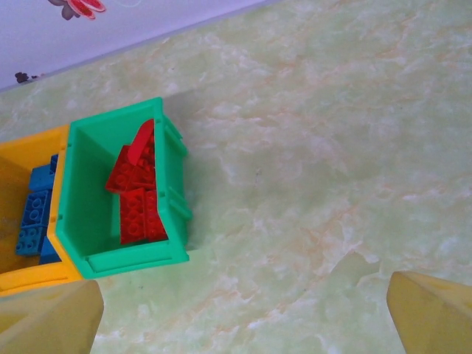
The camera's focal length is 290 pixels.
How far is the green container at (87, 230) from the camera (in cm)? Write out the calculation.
Real size ≈ 18.2 cm
Opposite edges: (107, 113), (135, 269)
Apparent size = sqrt((135 - 107)^2 + (269 - 113)^2) = 158 px
Depth = focal length * real size / apparent size = 290 * 18.2 / 158 = 33.4 cm
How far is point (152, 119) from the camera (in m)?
0.344
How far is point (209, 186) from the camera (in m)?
0.358
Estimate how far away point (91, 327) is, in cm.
8.9
